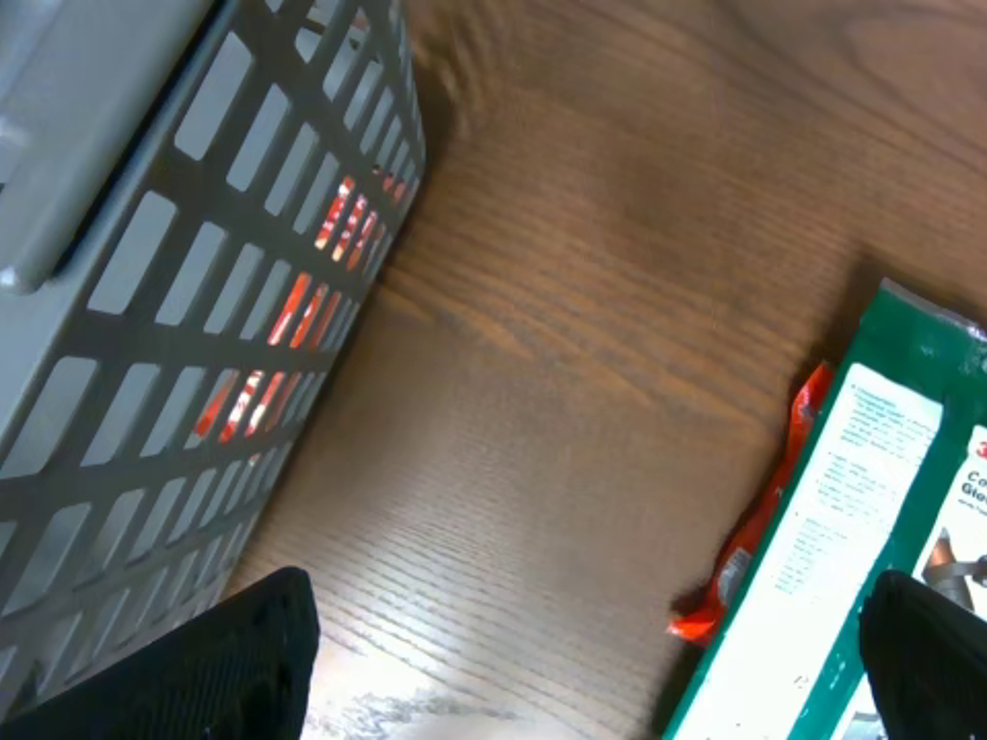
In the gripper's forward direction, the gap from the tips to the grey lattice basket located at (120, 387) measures 2.7 inches.
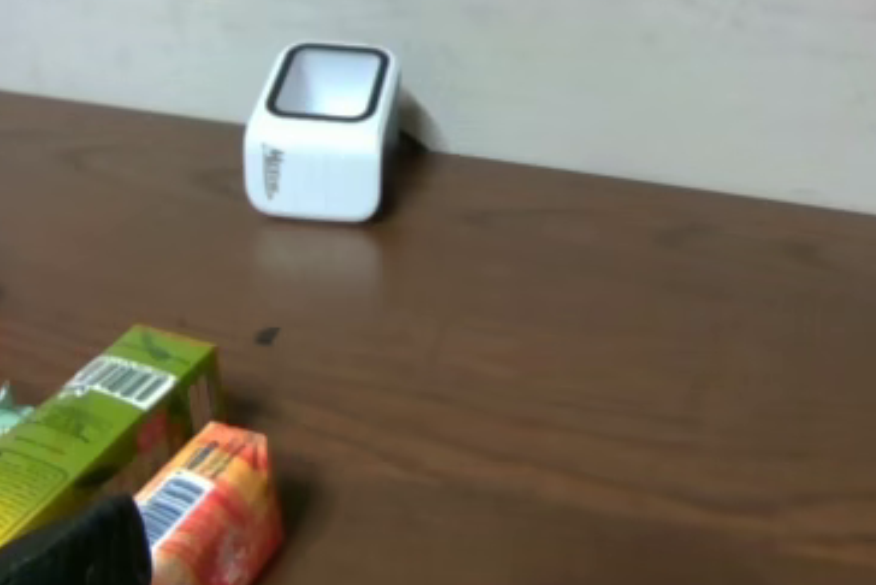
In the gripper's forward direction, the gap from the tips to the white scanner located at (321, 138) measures 15.9 inches.
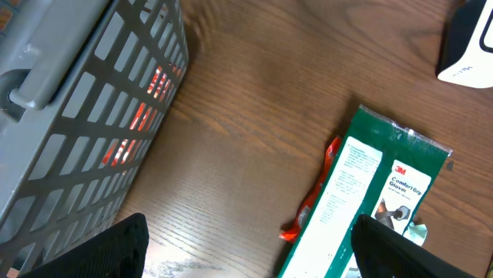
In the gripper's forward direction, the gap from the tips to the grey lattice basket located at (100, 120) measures 3.3 inches.
